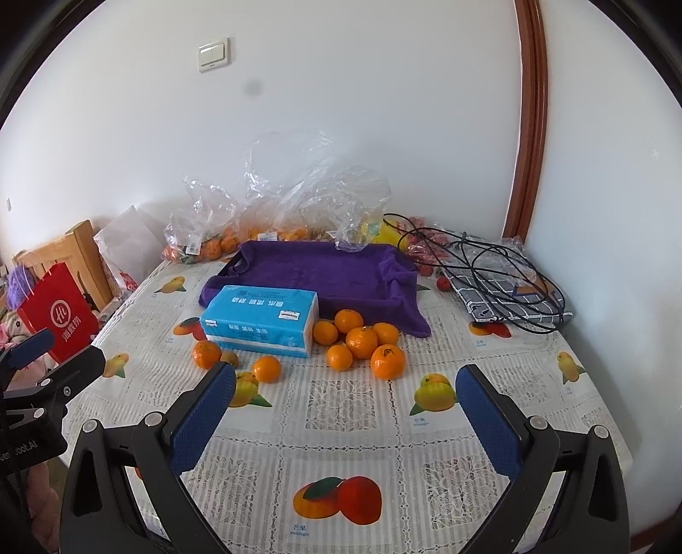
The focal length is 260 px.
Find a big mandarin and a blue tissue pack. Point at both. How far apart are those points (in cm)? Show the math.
Big mandarin: at (206, 354), depth: about 30.5 cm
Blue tissue pack: at (261, 320), depth: about 32.0 cm
Difference across the image: about 8.9 cm
Depth difference = 32.0 - 30.5 = 1.5 cm
Straight-line distance = sqrt(difference across the image^2 + depth difference^2) = sqrt(8.9^2 + 1.5^2) = 9.0 cm
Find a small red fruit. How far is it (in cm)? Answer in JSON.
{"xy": [443, 283], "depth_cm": 46.8}
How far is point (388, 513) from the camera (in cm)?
17.7
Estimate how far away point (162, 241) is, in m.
0.701
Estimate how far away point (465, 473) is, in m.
0.202
